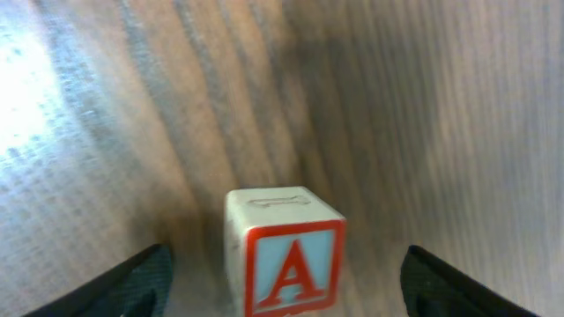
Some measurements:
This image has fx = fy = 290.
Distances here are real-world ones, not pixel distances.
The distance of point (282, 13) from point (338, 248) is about 0.08 m.
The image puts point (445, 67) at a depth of 0.12 m.
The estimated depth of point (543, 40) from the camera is 0.14 m.
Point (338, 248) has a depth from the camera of 0.08 m.
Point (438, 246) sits 0.14 m from the camera.
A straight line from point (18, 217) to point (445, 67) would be 0.16 m long.
